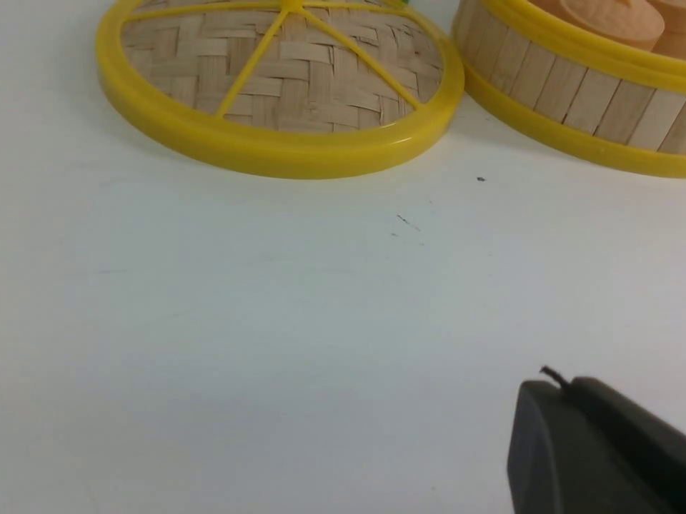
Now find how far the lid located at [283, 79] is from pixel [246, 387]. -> roughly 173 mm
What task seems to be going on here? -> Possibly handling a toy steamer basket
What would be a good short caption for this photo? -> Yellow-rimmed basket and lid on white table
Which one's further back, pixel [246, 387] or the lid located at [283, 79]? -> the lid located at [283, 79]
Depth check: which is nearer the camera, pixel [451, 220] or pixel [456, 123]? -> pixel [451, 220]
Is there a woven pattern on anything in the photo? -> Yes, there is
